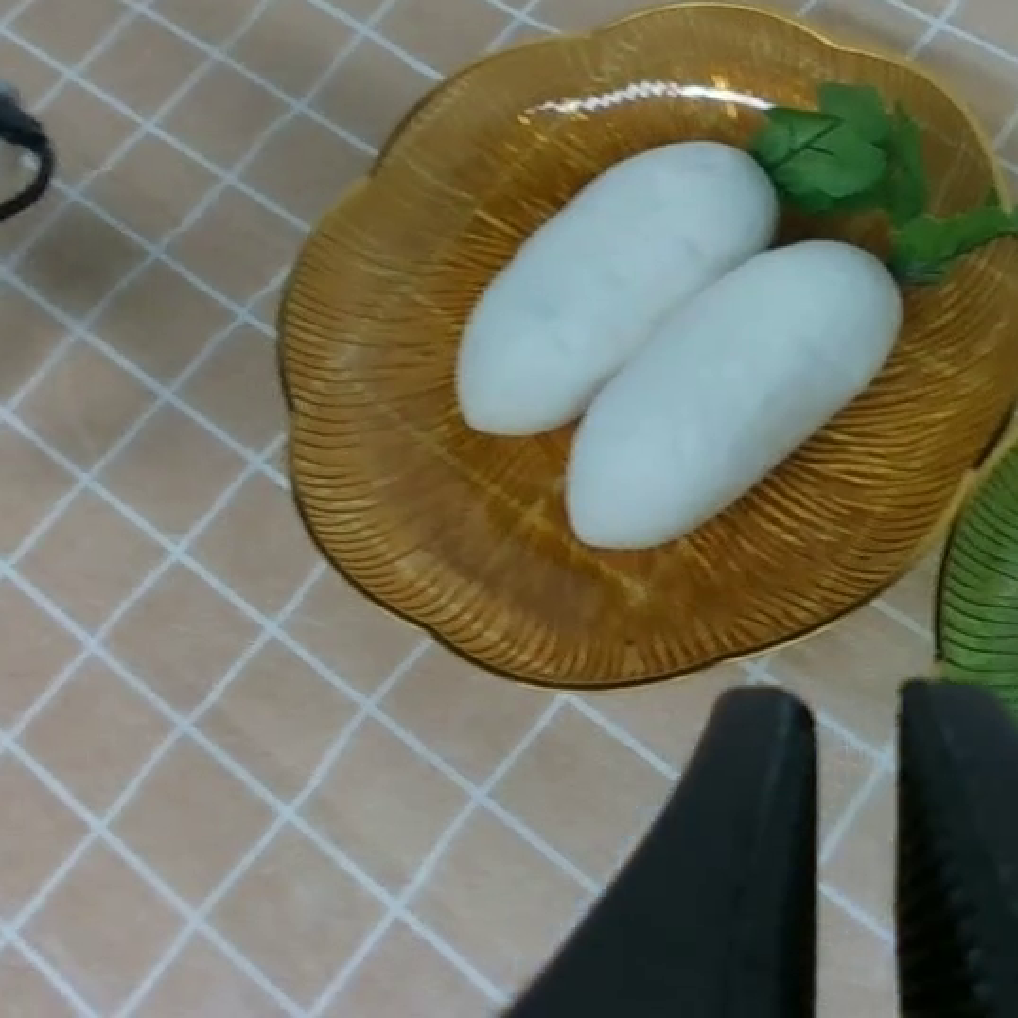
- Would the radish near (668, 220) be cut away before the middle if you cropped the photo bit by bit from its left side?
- No
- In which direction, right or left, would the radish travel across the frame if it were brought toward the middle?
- Left
